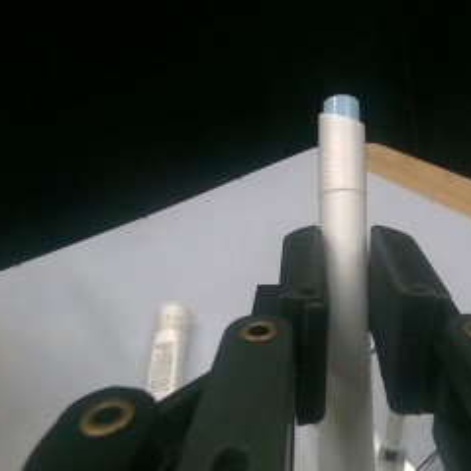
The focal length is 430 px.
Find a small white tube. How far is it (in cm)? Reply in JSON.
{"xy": [165, 375], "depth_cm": 27.4}
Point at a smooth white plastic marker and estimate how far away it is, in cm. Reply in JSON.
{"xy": [344, 428], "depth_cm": 8.2}
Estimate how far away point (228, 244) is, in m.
0.422
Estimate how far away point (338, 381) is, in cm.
8.8
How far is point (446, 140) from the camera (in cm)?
158.7
